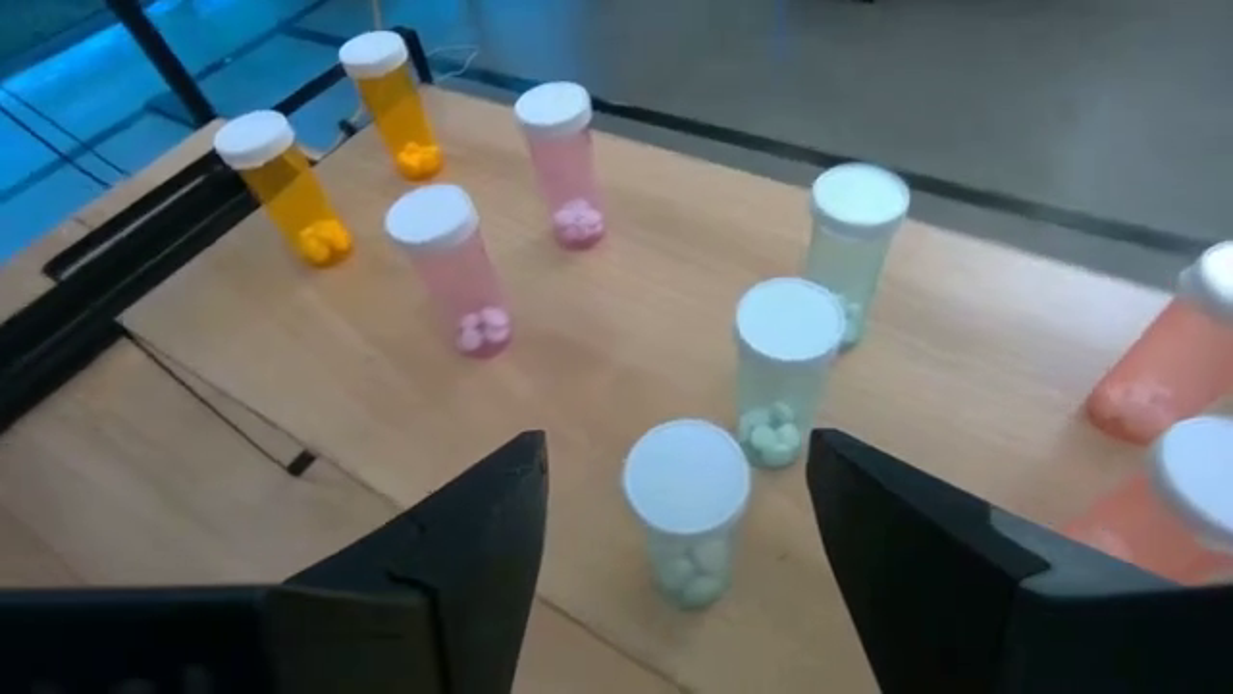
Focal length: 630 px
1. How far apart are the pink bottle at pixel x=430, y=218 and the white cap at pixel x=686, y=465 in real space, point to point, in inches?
4.4 in.
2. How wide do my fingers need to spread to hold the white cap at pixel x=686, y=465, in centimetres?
2.6 cm.
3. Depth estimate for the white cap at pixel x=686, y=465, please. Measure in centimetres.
13.0 cm.
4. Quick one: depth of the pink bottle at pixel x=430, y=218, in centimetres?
18.7 cm.
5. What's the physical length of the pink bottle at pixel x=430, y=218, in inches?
2.5 in.
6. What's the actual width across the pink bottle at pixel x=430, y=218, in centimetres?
2.2 cm.
